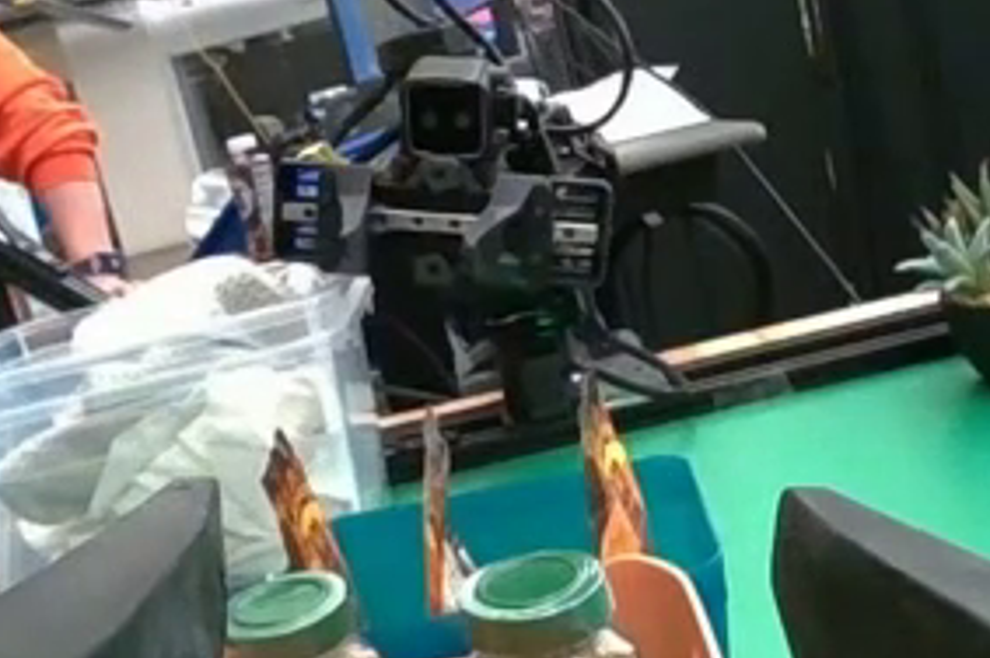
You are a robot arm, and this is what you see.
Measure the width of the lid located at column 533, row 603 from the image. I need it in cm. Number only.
4.1
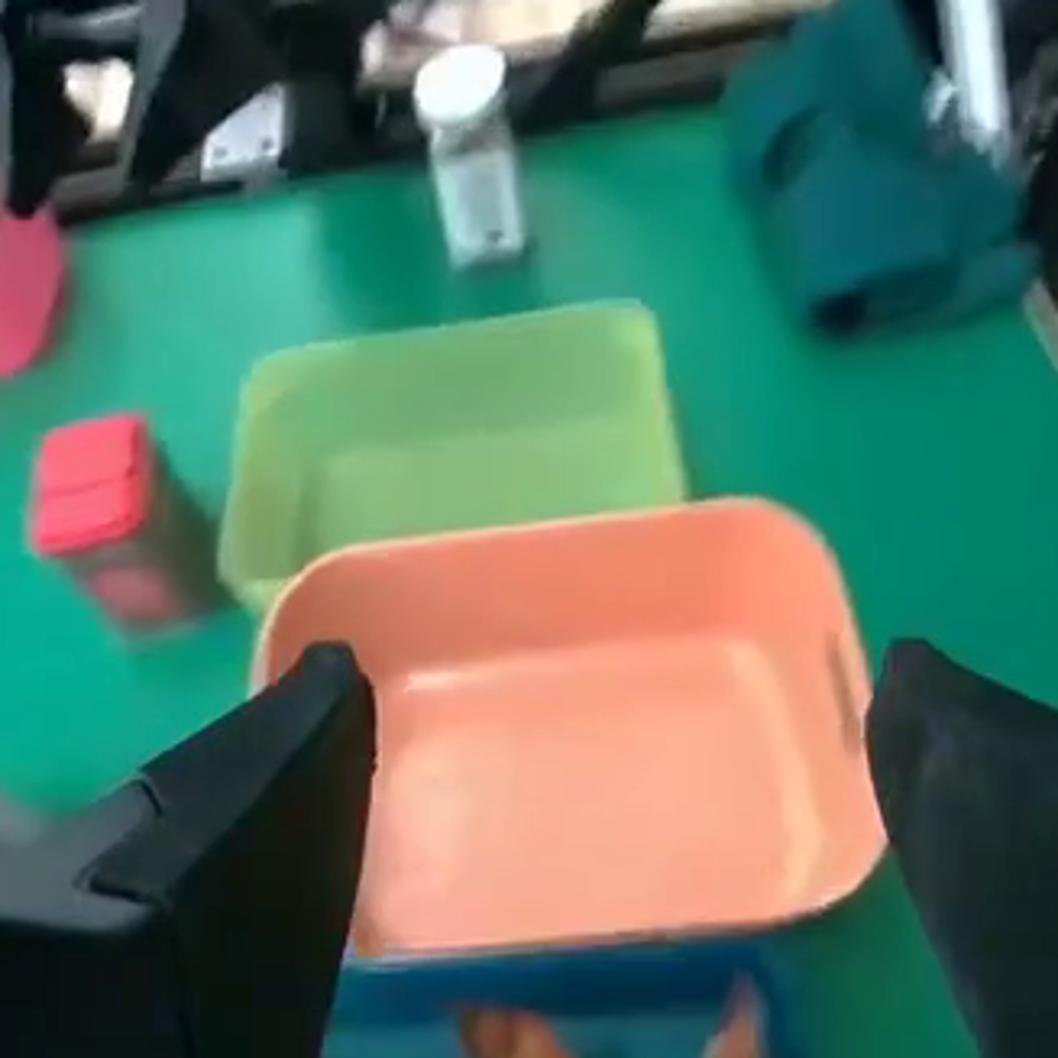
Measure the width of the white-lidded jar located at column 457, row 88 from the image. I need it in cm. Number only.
4.5
